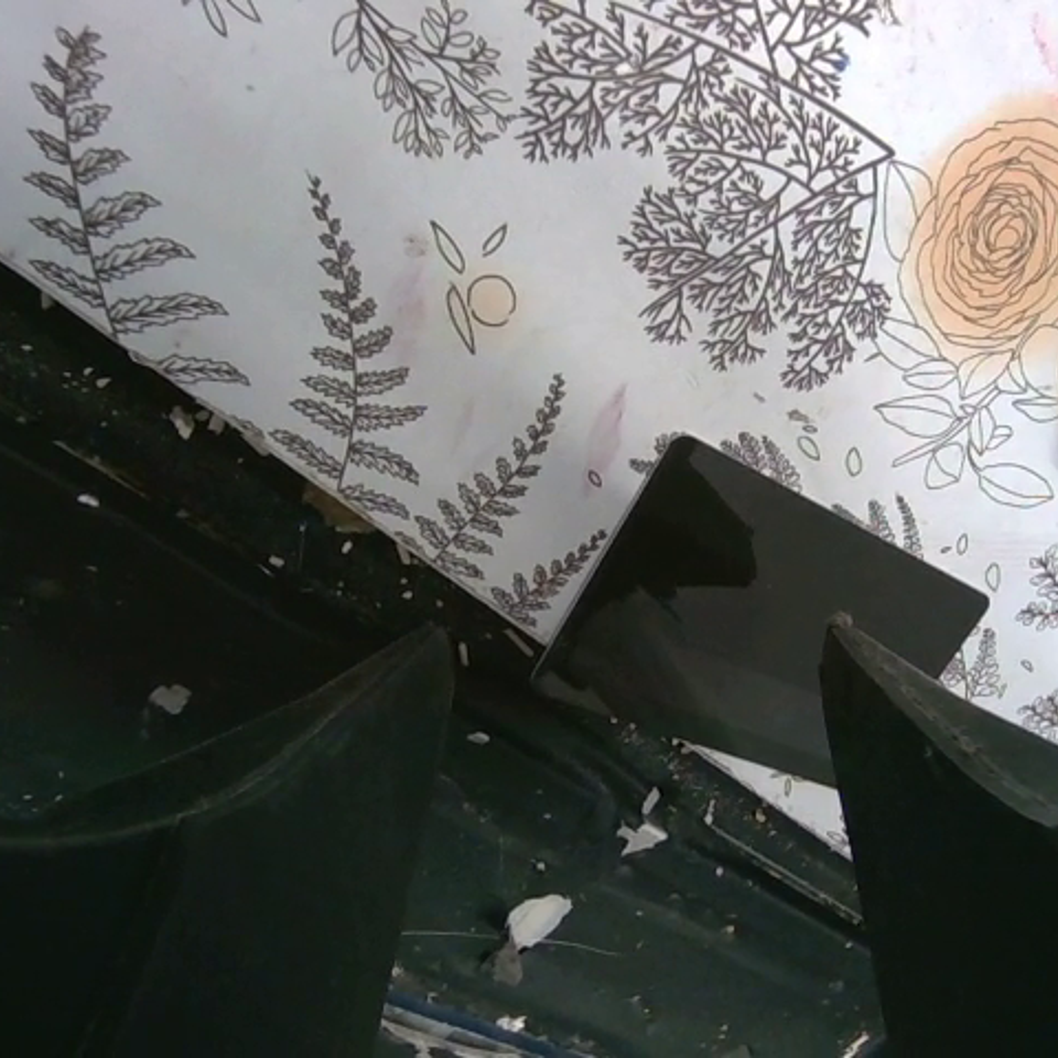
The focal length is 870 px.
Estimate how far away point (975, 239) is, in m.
0.148
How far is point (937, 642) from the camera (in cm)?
18.5
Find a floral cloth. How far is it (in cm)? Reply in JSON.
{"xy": [468, 252], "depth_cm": 12.3}
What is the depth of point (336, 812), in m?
0.096
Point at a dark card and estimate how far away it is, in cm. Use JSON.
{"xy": [693, 633], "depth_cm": 16.3}
